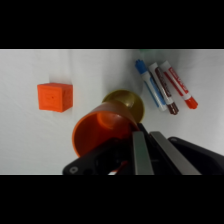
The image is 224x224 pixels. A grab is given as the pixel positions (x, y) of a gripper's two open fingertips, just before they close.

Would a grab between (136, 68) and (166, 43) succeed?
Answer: No

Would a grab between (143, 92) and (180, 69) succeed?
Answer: Yes

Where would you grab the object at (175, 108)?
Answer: [[146, 99], [181, 73]]

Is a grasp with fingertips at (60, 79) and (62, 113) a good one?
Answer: Yes

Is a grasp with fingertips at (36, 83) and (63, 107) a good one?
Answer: No

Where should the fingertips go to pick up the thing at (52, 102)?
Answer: [[59, 77], [60, 114]]

